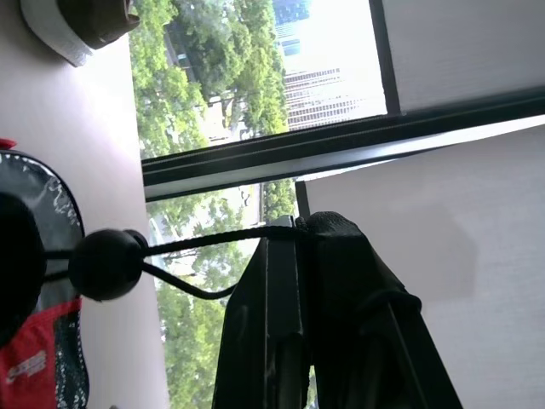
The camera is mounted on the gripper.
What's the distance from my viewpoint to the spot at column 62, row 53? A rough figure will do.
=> The camera is 36cm from the spot at column 62, row 53.
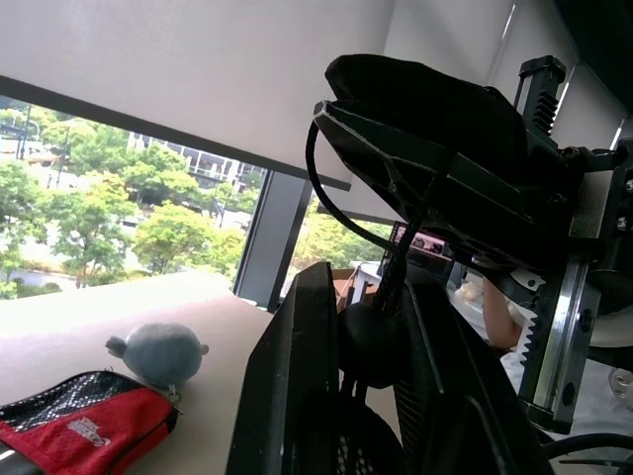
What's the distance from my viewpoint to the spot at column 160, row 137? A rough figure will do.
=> The camera is 55cm from the spot at column 160, row 137.
